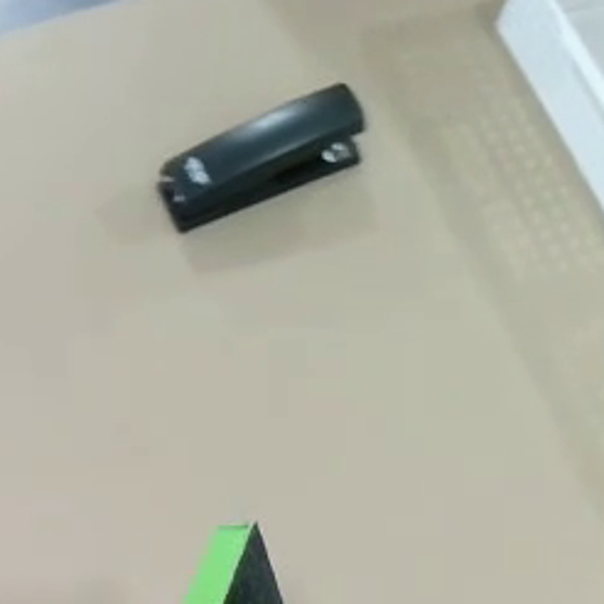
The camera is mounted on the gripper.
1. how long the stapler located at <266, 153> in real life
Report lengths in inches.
About 4.6 inches, I think.
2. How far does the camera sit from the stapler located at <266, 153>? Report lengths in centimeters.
46.8 centimeters.
